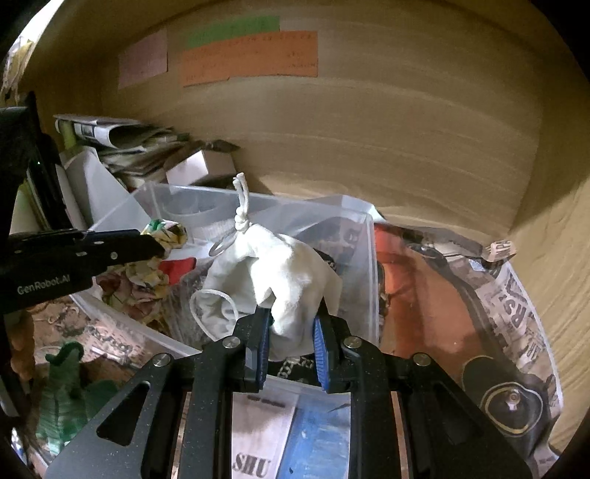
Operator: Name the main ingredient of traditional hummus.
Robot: Chickpeas
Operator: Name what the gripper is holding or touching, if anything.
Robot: A white cloth pouch
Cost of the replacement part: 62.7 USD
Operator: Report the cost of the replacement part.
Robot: 62.7 USD
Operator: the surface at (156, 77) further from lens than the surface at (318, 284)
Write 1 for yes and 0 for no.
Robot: 1
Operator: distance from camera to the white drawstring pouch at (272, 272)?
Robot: 94 mm.
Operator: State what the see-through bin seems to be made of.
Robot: The bin seems to be made of clear plastic.
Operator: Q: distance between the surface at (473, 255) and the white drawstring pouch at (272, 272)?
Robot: Roughly 324 mm.
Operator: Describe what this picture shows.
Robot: A black robotic gripper holds a white cloth pouch at a clear plastic bin of assorted items, with newspapers and a curved wooden panel around it.
